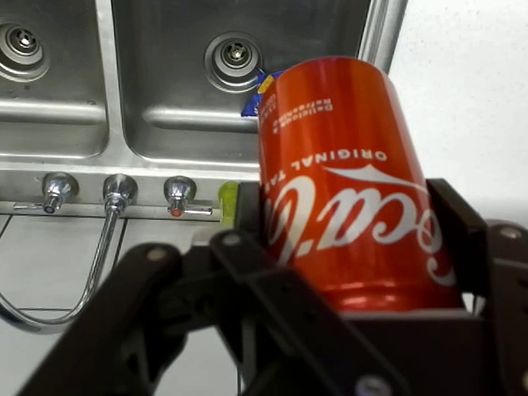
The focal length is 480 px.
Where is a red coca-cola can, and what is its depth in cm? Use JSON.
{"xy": [352, 231], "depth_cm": 13.0}
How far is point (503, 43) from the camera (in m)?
0.710
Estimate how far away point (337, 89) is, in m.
0.163
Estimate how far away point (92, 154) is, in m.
0.803
